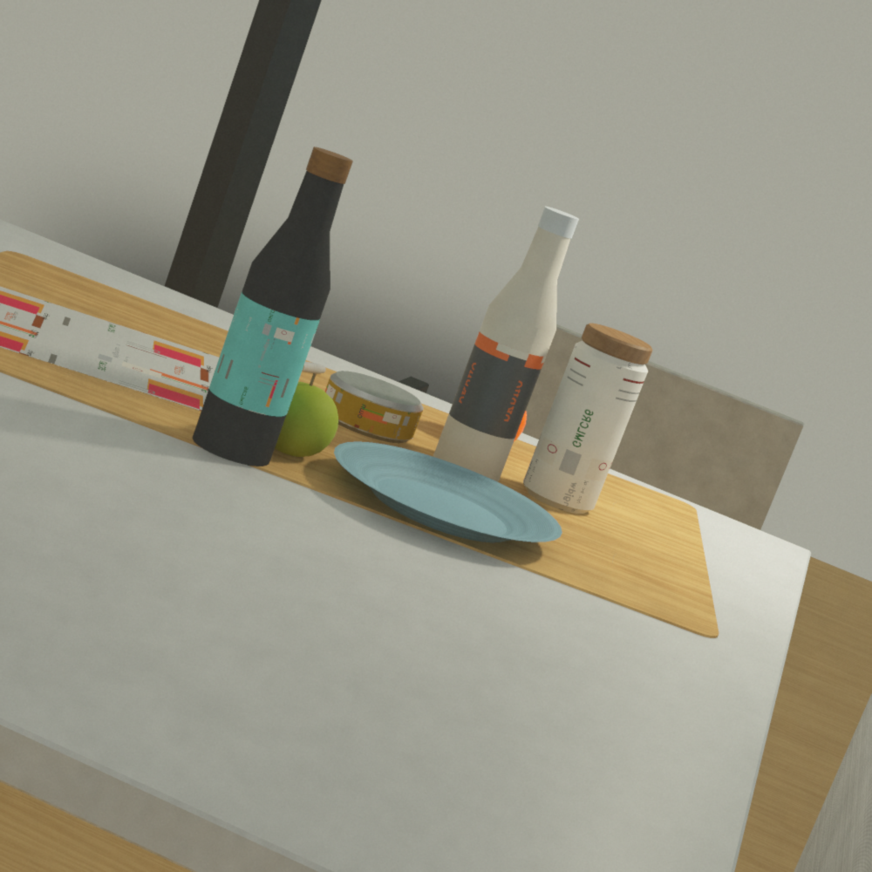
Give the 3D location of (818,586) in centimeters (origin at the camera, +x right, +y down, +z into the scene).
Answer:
(113.6, 44.7, 562.2)

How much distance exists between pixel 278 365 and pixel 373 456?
0.15m

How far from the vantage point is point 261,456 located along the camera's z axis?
4.532 ft

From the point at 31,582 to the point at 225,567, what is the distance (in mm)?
162

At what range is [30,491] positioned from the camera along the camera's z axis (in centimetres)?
115.3

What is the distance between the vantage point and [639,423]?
15.998 feet

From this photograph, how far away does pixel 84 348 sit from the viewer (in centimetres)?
153.9

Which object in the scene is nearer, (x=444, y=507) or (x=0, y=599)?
(x=0, y=599)

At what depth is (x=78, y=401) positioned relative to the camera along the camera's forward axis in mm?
1387

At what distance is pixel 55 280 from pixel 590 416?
530 mm

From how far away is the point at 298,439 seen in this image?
1.42 metres

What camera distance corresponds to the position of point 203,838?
0.82 m

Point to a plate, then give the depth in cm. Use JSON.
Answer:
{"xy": [446, 494], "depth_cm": 148.4}

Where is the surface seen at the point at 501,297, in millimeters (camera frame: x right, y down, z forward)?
(55, -115, 1569)

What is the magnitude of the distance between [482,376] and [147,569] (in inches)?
21.03

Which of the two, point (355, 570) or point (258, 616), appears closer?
point (258, 616)

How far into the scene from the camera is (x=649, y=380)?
485.5 centimetres

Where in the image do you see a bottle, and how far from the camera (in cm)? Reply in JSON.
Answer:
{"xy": [274, 323], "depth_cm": 134.9}

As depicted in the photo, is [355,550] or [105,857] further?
[105,857]
